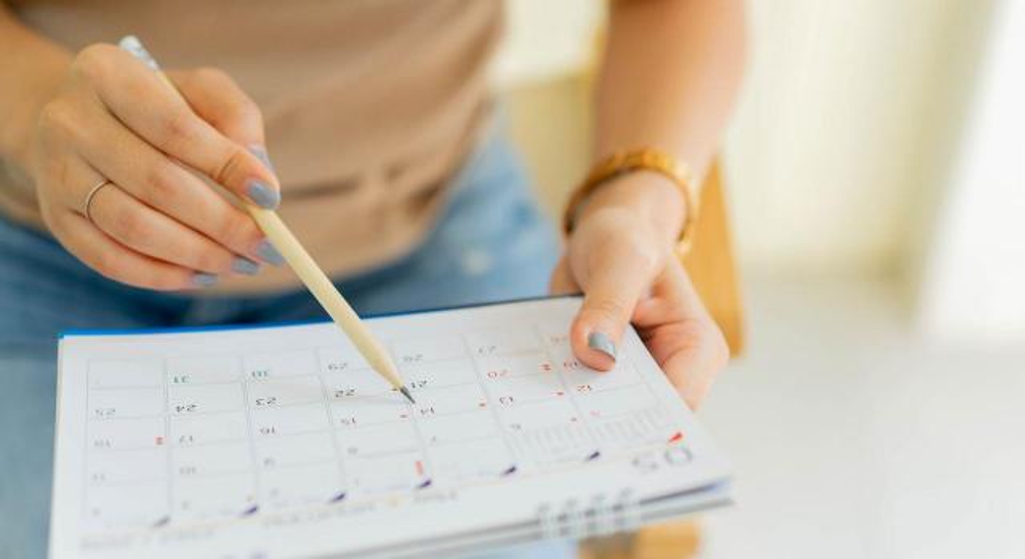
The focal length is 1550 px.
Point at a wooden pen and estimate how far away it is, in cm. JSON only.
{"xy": [301, 263], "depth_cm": 57.8}
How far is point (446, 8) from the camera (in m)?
0.784
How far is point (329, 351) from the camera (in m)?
0.611
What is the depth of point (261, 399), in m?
0.583
